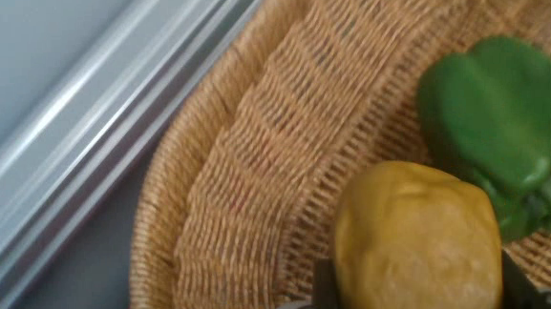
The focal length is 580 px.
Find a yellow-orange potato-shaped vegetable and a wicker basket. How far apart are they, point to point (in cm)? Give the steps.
Yellow-orange potato-shaped vegetable: at (417, 262), depth ≈ 15.0 cm
Wicker basket: at (240, 180), depth ≈ 29.0 cm
Difference in the image plane ≈ 6.7 cm
Depth difference = 29.0 - 15.0 = 14.0 cm
Straight-line distance = sqrt(difference in the image plane^2 + depth difference^2) = sqrt(6.7^2 + 14.0^2) = 15.5 cm
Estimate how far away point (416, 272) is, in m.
0.149
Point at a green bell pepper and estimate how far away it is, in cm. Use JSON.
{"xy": [512, 133], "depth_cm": 23.2}
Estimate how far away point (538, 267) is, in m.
0.270
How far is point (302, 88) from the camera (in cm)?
30.7
